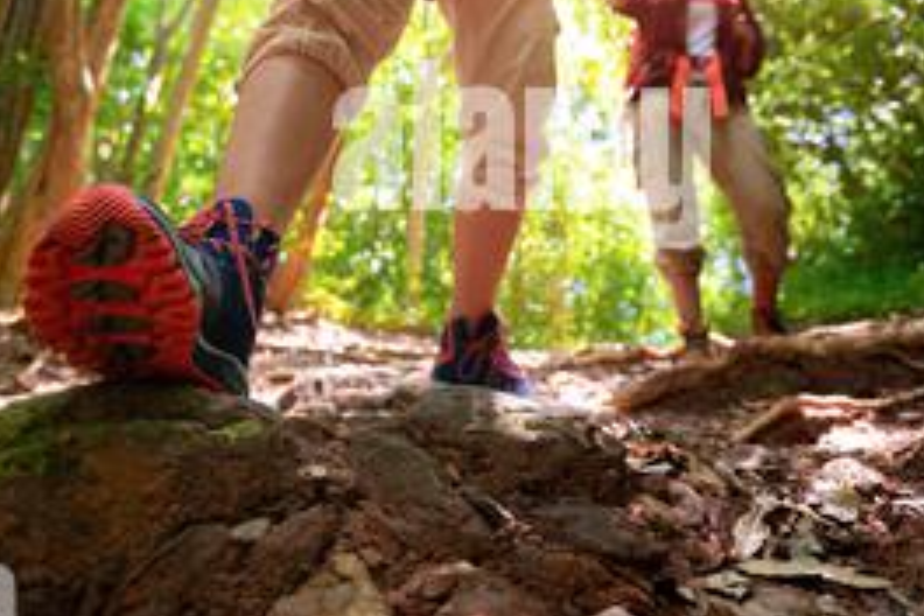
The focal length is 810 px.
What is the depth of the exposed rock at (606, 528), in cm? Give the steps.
Endpoints: (530, 513), (667, 551)
Physical span ~ 21.8 cm
Apparent span = sqrt((667 - 530)**2 + (551 - 513)**2) = 142 px
Depth = focal length * physical span / apparent span = 810 * 21.8 / 142 = 124.4 cm
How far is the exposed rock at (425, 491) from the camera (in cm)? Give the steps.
Endpoints: (362, 432), (471, 557)
Physical span ~ 25.6 cm
Apparent span = sqrt((471 - 362)**2 + (557 - 432)**2) = 166 px
Depth = focal length * physical span / apparent span = 810 * 25.6 / 166 = 124.9 cm
